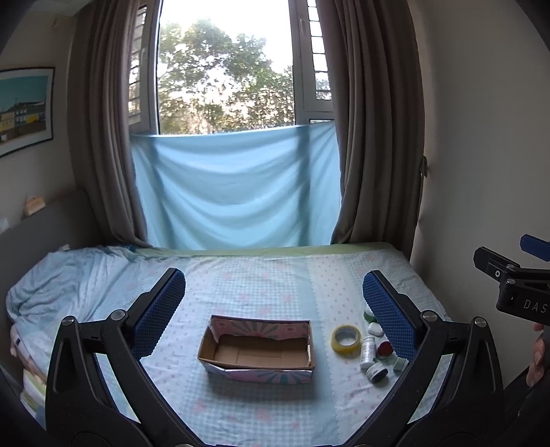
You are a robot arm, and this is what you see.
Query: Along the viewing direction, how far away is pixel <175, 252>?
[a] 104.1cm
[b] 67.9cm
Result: [a]
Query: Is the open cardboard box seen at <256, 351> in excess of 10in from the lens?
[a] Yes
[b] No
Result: [a]
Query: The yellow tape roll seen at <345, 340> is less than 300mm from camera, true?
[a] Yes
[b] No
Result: [b]
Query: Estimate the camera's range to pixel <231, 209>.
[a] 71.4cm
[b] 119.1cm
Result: [b]
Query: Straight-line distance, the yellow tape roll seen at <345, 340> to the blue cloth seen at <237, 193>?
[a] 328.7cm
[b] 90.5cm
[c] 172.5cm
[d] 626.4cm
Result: [b]
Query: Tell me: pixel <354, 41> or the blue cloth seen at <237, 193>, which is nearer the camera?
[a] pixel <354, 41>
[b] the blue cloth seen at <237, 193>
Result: [a]
